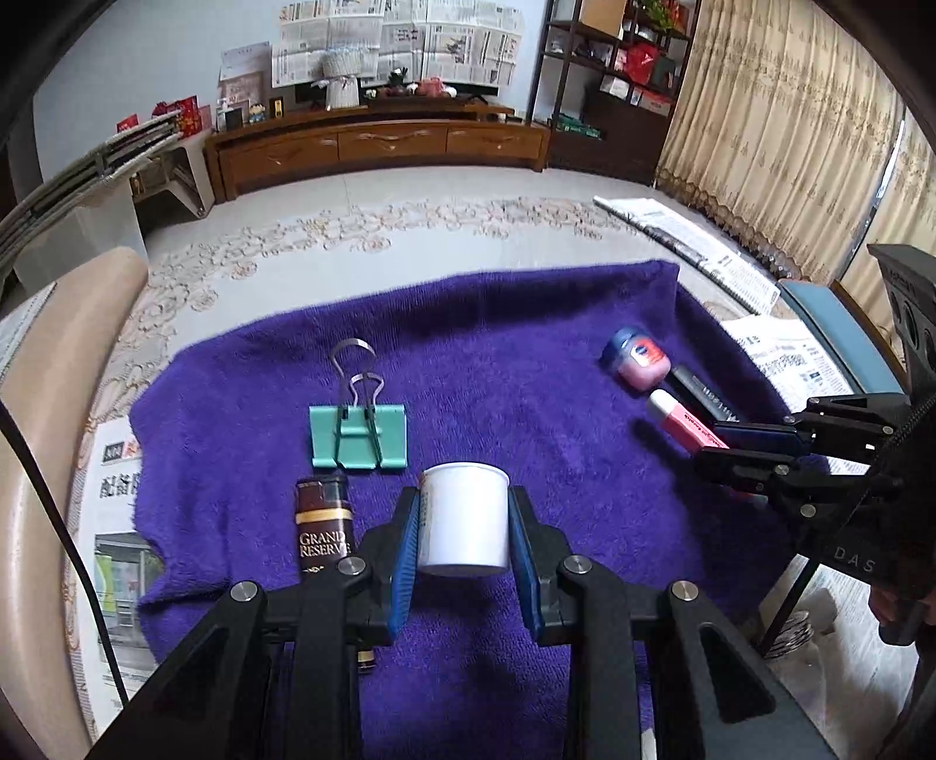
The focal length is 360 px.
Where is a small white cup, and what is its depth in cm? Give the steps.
Position in the image: (463, 497)
Edges: (419, 519), (507, 520)
Apparent size = √((507 − 419)² + (520 − 519)²) = 88 px
Real size ≈ 2.6 cm
Distance from the camera = focal length × real size ÷ apparent size = 360 × 2.6 ÷ 88 = 10.6 cm
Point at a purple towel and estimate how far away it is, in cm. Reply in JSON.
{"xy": [489, 360], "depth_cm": 19.8}
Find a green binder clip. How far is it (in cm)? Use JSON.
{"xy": [352, 437], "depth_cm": 14.7}
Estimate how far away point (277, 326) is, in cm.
15.8
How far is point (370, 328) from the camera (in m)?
0.178
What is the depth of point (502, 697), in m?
0.100
